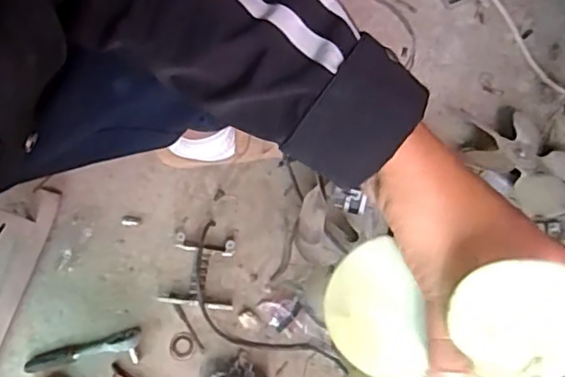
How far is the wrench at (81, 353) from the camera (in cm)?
73.6
